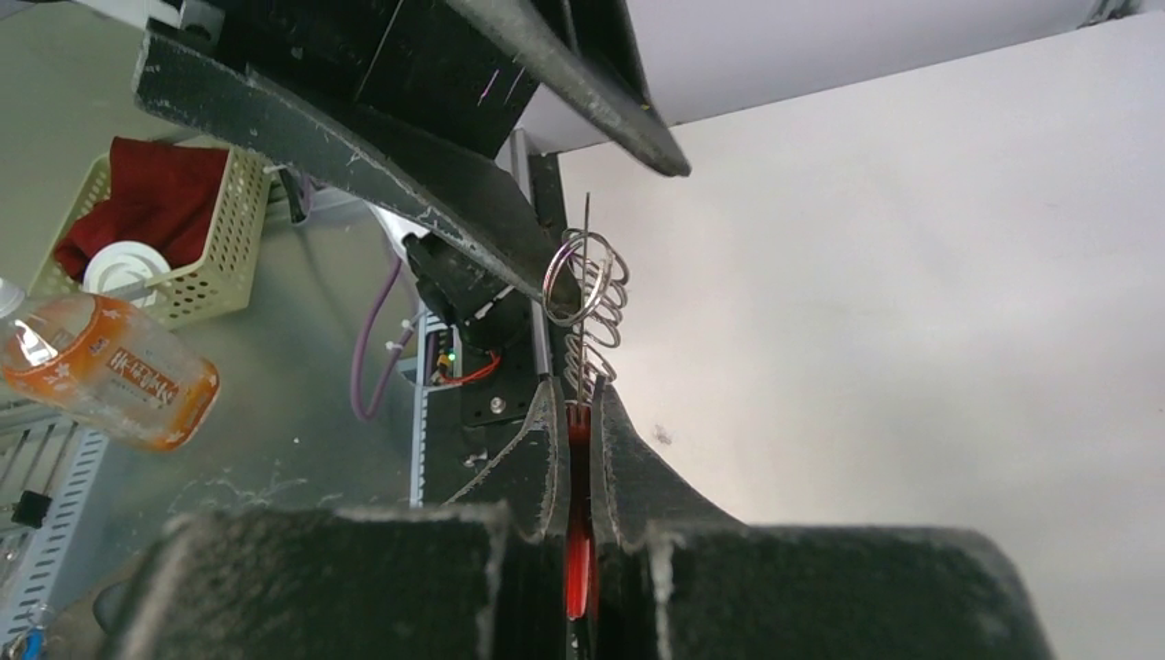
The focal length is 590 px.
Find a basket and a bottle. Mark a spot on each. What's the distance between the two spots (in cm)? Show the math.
Basket: pixel (204, 289), depth ≈ 63.2 cm
Bottle: pixel (91, 358), depth ≈ 47.5 cm
Offset across the image ≈ 6.7 cm
Depth offset = 63.2 - 47.5 = 15.7 cm
Straight-line distance = √(offset across the image² + depth offset²) = √(6.7² + 15.7²) = 17.1 cm
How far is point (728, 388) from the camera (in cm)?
50.5
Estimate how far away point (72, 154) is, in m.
0.764
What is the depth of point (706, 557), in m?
0.032
